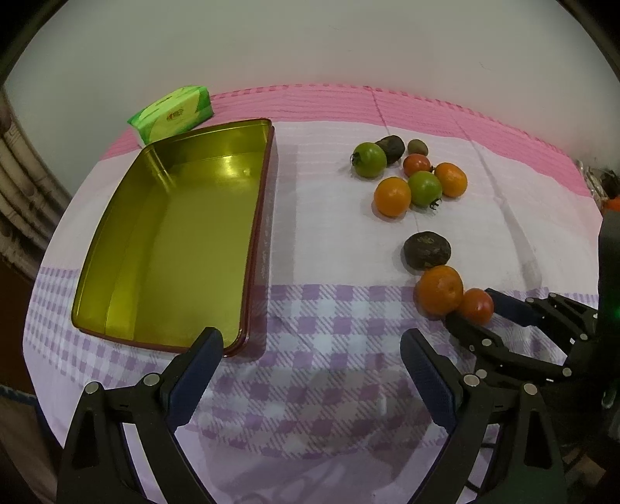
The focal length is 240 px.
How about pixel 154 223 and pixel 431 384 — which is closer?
pixel 431 384

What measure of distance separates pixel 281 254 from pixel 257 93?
0.358 meters

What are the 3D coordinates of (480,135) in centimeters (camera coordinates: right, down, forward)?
(29.7, -22.1, 29.5)

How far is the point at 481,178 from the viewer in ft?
0.791

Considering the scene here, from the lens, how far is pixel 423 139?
278 mm

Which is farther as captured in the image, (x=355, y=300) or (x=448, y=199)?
(x=448, y=199)

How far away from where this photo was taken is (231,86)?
36.8 cm

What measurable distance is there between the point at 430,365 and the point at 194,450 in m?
0.174

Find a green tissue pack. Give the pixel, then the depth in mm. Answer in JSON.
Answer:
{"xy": [174, 113], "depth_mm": 274}

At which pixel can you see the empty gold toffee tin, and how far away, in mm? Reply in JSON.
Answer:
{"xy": [174, 240], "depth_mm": 209}

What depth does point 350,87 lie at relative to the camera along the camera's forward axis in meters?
0.353

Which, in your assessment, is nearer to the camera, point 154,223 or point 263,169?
point 263,169

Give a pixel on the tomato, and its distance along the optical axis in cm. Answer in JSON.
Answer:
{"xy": [476, 306], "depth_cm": 14.5}

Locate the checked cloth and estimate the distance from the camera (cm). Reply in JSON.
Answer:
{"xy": [310, 388], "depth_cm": 14.7}

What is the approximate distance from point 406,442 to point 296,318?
0.410ft

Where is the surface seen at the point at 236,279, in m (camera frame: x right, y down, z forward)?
(-0.061, 0.014, 0.189)

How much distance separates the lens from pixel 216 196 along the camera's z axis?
232 mm

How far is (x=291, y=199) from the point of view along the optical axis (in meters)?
0.227

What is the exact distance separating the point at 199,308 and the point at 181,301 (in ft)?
0.066

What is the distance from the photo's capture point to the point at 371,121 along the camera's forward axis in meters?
0.297

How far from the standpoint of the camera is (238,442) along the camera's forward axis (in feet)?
0.412
